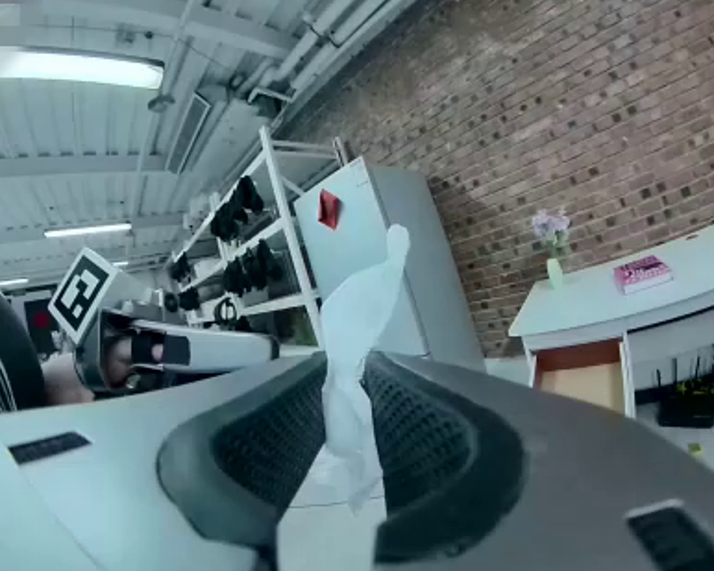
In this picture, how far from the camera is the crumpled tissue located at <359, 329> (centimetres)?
The crumpled tissue located at <359, 329> sits about 12.2 cm away.
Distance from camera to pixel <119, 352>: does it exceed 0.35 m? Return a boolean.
false
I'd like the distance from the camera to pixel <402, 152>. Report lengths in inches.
64.3 in from the camera.
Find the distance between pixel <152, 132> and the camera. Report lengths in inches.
I'd estimate 82.7 in.
